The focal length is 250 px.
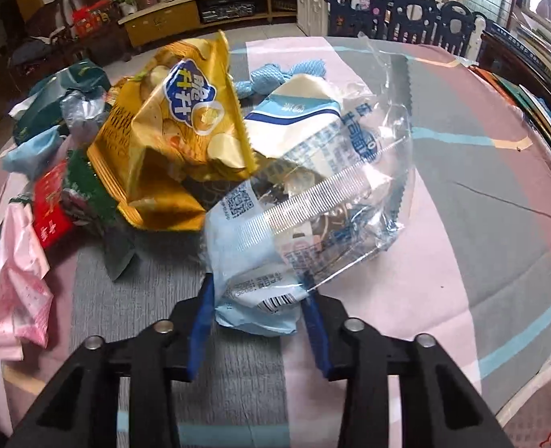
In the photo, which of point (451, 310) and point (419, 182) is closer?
point (451, 310)

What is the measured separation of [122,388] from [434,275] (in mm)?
216

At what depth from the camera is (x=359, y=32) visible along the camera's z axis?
1.062 metres

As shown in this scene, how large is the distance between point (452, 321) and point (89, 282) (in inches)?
10.16

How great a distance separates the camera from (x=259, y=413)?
10.6 cm

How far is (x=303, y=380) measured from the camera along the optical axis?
0.379 ft

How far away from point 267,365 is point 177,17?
2.244 m

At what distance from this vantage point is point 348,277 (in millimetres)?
144

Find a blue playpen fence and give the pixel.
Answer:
[404,7]

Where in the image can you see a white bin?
[541, 410]

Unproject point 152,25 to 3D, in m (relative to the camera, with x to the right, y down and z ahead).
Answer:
(-0.971, -1.609, 1.327)

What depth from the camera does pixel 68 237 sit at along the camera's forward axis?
162 millimetres

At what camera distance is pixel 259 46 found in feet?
1.014

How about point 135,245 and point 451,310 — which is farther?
point 135,245

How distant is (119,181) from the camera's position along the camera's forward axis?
0.112 metres

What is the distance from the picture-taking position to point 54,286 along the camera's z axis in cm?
14.0

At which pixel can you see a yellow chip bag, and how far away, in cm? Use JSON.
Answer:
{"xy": [179, 132], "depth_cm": 11.1}

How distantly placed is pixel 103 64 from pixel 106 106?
2.485 m

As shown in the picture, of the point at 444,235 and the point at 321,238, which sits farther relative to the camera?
the point at 444,235

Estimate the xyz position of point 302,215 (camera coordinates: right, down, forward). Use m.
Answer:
(0.011, -0.003, 0.099)
